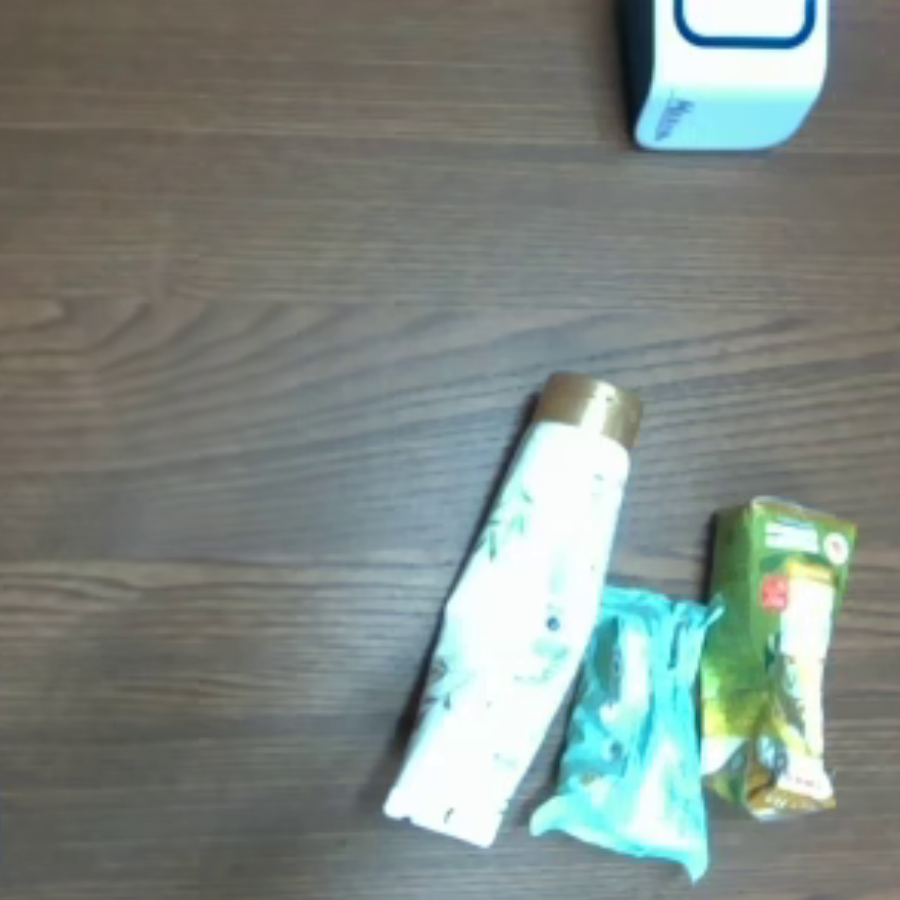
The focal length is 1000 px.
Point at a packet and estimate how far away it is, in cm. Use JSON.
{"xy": [782, 555], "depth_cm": 44.4}
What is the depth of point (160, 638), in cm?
44.3
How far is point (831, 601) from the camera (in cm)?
44.1
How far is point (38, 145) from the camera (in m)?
0.479
